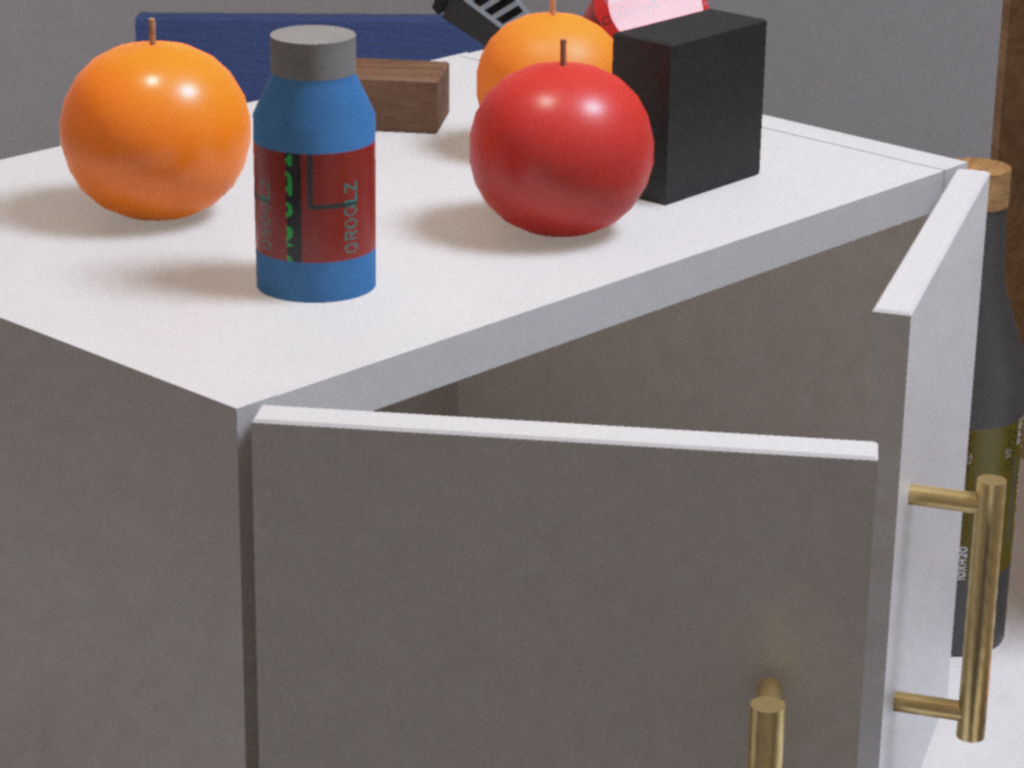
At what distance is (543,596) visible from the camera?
0.825 metres

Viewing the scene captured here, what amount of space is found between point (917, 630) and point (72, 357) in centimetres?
37.2

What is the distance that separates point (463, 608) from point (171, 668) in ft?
0.384

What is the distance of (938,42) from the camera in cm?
490.4

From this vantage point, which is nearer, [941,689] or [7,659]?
[7,659]

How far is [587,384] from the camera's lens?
1273mm

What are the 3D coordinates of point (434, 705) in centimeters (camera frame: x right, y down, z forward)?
(-2.5, 10.4, 84.3)

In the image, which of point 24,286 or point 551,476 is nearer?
point 551,476

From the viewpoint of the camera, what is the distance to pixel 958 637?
1.221m

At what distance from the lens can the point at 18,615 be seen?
0.943 metres

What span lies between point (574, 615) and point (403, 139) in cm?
36.0

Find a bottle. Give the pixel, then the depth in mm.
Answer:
[314,170], 906 mm

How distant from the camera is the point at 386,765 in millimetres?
853

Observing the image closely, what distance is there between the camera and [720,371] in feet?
3.972

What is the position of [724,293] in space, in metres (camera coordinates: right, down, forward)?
(0.098, -0.042, 1.197)

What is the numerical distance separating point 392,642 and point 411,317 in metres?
0.129

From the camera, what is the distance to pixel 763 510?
0.805 meters

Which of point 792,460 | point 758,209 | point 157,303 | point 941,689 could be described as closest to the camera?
point 792,460
